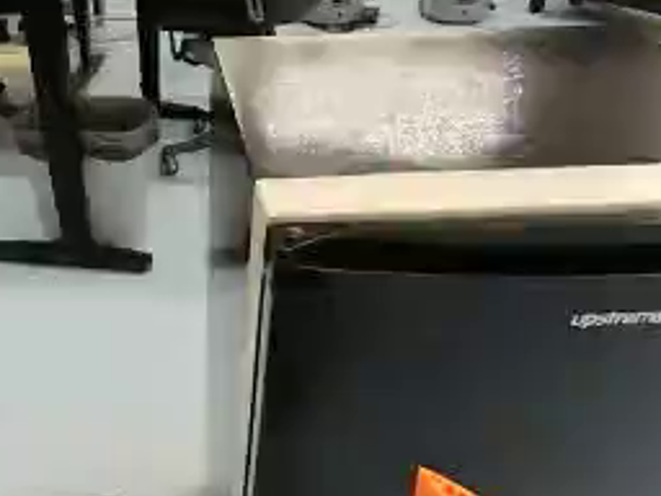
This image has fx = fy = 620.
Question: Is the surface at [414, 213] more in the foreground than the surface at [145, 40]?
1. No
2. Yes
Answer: 2.

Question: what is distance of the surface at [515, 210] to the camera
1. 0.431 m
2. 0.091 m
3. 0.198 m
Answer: 1.

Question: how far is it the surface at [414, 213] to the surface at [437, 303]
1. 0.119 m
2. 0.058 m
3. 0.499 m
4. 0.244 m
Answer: 2.

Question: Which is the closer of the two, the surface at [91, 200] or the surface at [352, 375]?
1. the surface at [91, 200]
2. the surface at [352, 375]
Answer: 2.

